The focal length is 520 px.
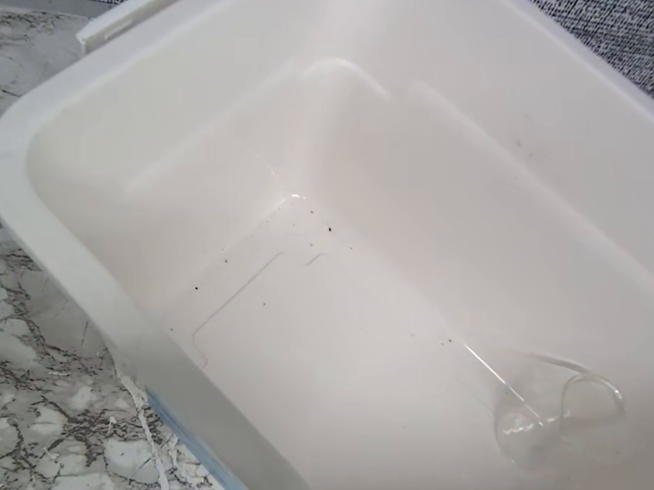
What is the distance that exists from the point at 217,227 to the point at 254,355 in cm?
8.1

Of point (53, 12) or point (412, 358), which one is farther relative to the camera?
point (53, 12)

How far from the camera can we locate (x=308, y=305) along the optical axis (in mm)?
358

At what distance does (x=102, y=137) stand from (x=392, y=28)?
172 millimetres

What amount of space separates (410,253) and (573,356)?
0.371ft

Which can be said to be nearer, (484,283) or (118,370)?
(118,370)

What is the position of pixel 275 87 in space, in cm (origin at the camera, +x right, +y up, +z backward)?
(-3.0, 7.5, -29.0)

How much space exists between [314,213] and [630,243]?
190mm

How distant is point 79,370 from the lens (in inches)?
11.45

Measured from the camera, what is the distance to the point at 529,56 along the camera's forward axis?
275mm

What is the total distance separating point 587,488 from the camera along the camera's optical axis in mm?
338

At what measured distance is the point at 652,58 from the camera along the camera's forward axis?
59.6cm

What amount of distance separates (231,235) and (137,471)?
161 mm

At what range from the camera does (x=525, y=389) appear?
36.4 centimetres

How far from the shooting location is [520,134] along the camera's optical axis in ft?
0.96

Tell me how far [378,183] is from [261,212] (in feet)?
0.27

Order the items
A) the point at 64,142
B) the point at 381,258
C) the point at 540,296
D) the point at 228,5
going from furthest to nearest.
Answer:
the point at 381,258, the point at 540,296, the point at 228,5, the point at 64,142

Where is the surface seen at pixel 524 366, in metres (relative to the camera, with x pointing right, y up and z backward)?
(0.125, -0.077, -0.359)

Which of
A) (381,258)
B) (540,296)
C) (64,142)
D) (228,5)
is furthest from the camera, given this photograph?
(381,258)

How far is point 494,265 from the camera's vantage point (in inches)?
13.36

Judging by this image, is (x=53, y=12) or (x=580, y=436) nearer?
(x=580, y=436)

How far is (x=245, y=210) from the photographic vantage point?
35.8cm

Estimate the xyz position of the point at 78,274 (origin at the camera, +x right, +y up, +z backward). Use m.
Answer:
(-0.074, -0.008, -0.145)
